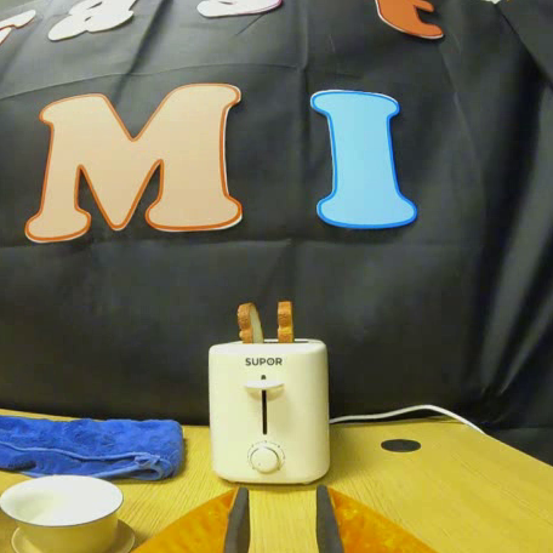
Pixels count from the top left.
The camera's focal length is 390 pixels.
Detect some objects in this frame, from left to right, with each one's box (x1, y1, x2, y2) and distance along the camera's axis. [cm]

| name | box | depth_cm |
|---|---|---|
| colorful letter cutout | [24, 84, 243, 243] | 58.3 |
| white toaster | [209, 338, 330, 484] | 38.7 |
| colorful letter cutout | [310, 90, 417, 229] | 61.4 |

